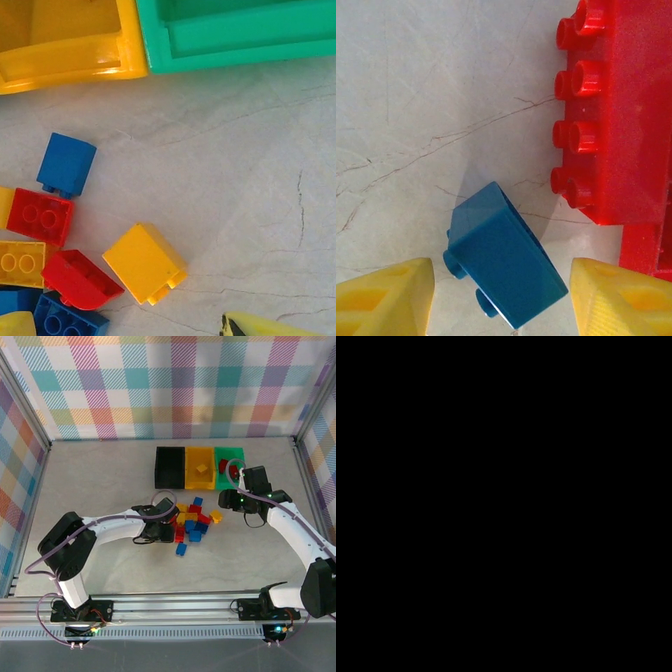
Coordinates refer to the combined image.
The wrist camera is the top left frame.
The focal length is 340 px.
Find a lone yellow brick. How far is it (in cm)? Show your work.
Position in the image: (143, 263)
Endpoints: (122, 236), (168, 290)
Size in pixels = √((168 − 122)² + (290 − 236)²) = 71 px
Physical size ≈ 4.5 cm
Distance = focal length × physical size / size in pixels = 340 × 4.5 / 71 = 21.5 cm
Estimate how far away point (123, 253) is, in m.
0.21
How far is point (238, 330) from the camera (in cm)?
7.8
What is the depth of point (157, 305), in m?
0.23
